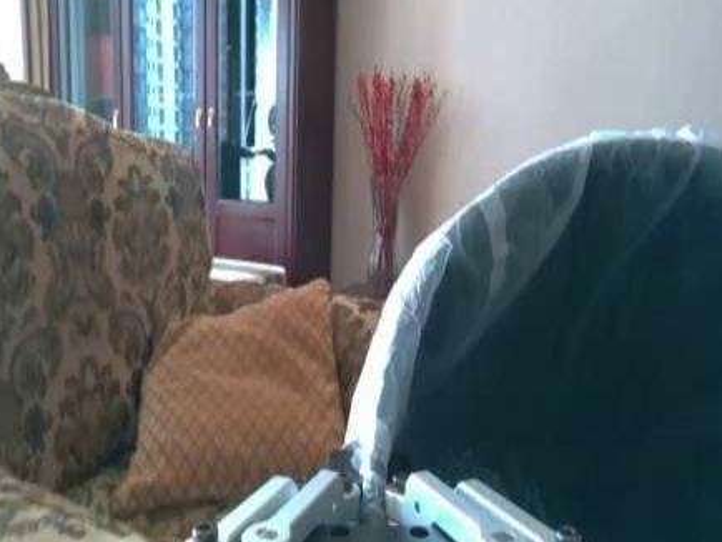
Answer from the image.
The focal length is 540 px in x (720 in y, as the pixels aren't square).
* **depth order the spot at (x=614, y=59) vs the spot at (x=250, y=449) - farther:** The spot at (x=614, y=59)
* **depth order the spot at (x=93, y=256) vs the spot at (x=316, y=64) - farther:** The spot at (x=316, y=64)
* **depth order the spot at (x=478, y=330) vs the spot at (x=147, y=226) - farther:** The spot at (x=147, y=226)
